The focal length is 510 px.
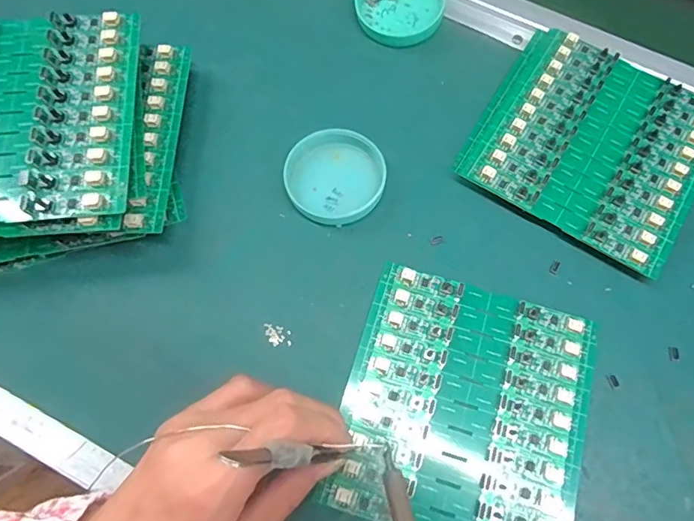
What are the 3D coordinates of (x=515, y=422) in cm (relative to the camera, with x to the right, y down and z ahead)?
(9.6, 9.1, 28.5)

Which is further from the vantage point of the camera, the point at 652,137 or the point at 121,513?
the point at 652,137

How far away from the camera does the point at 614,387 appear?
0.288 m

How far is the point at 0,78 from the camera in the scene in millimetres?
313

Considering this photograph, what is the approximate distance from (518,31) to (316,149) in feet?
0.609

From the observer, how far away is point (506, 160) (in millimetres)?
324

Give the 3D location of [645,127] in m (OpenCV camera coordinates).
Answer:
(0.199, -0.088, 0.321)

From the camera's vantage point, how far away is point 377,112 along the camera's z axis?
0.362m

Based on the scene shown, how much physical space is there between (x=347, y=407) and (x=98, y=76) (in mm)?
240

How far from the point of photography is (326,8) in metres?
0.391

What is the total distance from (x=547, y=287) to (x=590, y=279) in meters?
0.028

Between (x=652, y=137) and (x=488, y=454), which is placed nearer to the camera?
(x=488, y=454)

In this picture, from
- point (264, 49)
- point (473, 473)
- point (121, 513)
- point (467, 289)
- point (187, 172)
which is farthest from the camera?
point (264, 49)

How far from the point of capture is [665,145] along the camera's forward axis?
320 millimetres

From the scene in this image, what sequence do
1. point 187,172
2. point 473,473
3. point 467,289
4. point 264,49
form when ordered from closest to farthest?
point 473,473, point 467,289, point 187,172, point 264,49

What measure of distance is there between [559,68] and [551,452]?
249mm

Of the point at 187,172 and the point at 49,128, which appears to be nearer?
the point at 49,128

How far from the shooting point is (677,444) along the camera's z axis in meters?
0.278

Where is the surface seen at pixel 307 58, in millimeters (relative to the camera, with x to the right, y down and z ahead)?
(-29, -150, 375)

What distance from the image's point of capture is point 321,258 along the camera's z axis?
32.3 centimetres

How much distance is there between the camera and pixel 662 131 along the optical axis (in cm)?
32.4

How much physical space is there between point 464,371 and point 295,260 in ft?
0.405

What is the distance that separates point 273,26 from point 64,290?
0.777 ft
